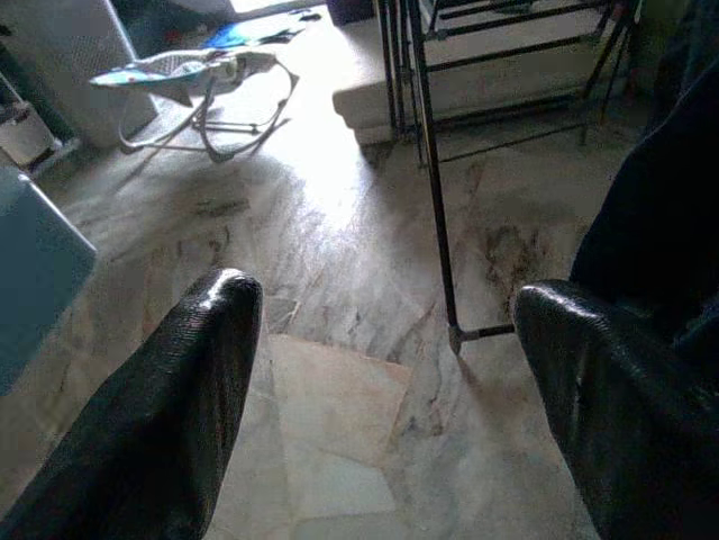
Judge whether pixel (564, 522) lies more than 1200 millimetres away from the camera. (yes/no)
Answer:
No
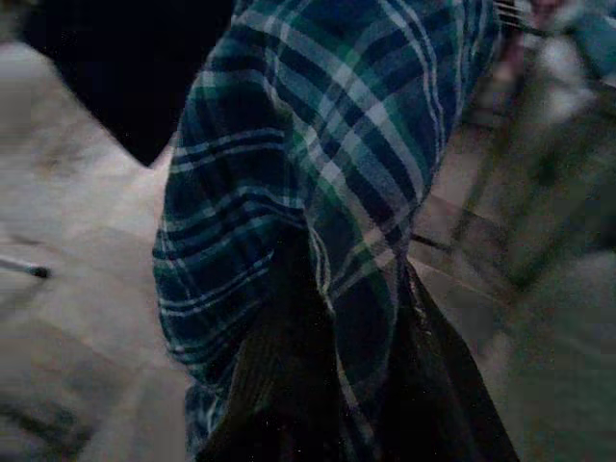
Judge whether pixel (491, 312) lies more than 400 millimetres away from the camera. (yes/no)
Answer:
Yes
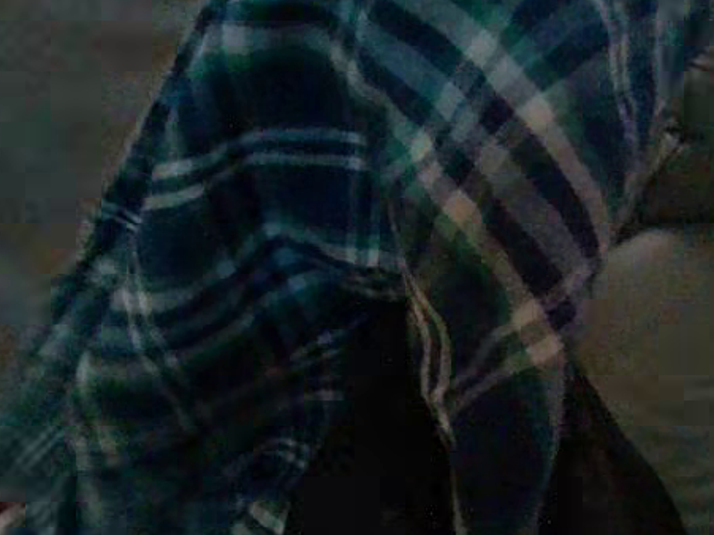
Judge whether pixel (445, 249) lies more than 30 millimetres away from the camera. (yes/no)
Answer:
Yes
